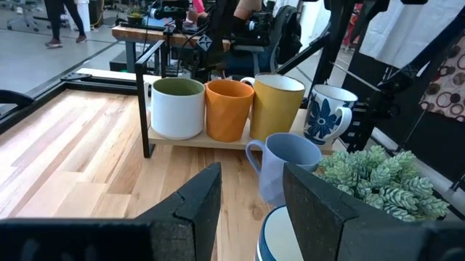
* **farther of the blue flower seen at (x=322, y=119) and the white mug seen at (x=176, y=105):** blue flower
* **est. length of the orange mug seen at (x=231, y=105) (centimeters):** 12.1
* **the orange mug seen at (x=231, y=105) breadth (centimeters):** 7.7
